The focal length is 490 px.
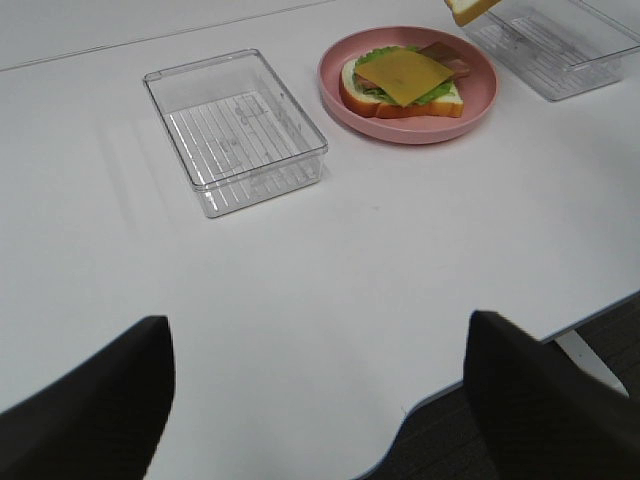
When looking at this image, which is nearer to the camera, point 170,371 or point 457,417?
point 170,371

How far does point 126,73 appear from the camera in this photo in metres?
0.619

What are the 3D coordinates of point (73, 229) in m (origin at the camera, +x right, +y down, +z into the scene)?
(-0.225, 0.011, 0.457)

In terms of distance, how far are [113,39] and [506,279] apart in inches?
22.77

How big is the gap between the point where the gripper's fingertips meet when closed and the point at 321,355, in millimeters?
271

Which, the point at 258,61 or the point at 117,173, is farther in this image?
the point at 258,61

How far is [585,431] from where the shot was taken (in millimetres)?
73

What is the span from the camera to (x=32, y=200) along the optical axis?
47.9 centimetres

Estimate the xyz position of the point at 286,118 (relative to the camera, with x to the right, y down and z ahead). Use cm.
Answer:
(-3.5, -11.0, 54.4)

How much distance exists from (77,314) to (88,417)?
362mm

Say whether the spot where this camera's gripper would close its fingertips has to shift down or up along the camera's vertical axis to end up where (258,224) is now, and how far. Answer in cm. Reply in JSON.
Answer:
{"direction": "up", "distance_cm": 2.6}

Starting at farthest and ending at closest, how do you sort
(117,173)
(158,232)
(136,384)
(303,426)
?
(117,173) → (158,232) → (303,426) → (136,384)

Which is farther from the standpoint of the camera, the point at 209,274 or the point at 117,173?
the point at 117,173

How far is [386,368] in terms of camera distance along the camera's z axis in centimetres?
37.5

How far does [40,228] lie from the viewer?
17.98 inches

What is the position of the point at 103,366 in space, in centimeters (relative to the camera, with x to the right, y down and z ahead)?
(-3.9, 2.7, 9.1)

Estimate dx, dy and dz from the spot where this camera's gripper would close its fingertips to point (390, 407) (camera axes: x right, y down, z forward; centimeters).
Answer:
(5.2, 10.5, 23.6)

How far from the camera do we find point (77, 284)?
16.48 inches

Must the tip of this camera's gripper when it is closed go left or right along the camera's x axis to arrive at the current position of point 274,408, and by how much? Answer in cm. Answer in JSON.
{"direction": "left", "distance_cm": 3.1}

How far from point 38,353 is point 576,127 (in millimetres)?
579

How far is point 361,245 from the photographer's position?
451 mm

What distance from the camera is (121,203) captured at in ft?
1.571

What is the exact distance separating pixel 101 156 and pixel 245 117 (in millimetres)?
160

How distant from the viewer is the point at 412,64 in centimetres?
57.5

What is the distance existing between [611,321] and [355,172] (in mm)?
1118

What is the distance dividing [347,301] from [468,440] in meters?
0.859

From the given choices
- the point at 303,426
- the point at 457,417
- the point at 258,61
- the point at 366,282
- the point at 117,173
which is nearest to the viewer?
the point at 303,426
